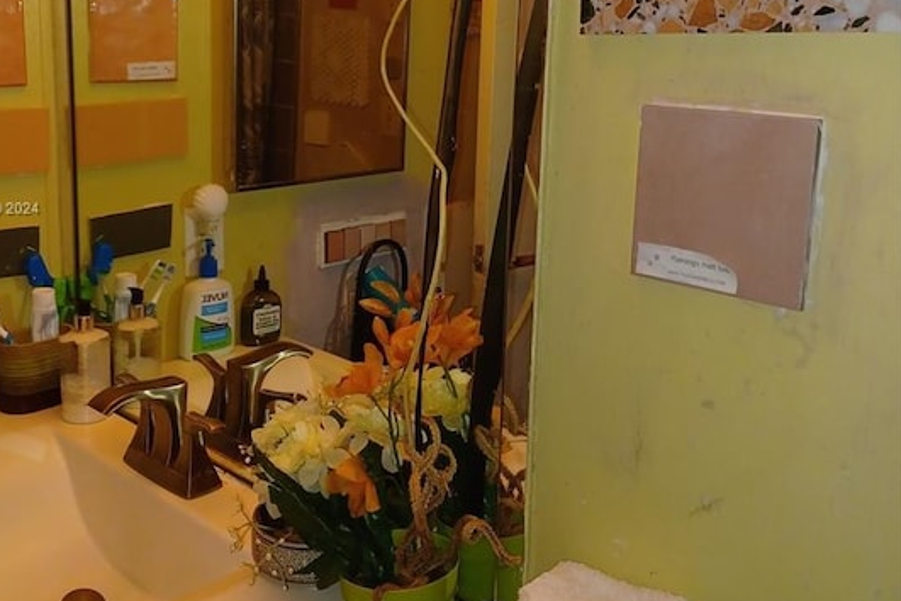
Could you tell me the width of the wall tile sample located at (727, 201)?
1. 9.5 centimeters
2. 34.4 centimeters
3. 18.1 centimeters
4. 65.3 centimeters
3
I want to know how far the flower arrangement is from the camera.
1. 121.7 centimeters
2. 31.7 centimeters
3. 62.1 centimeters
4. 16.2 centimeters
1
